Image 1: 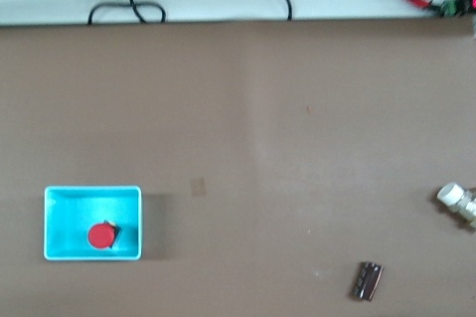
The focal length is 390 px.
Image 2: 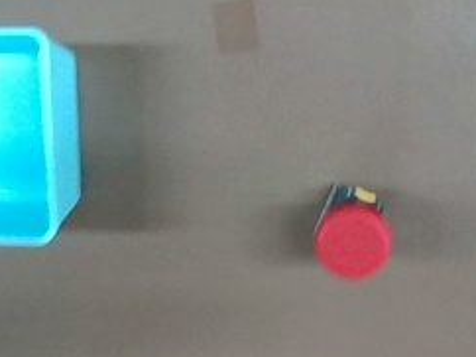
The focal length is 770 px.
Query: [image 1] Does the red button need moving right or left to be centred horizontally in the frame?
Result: Right
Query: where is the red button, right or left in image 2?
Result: Right
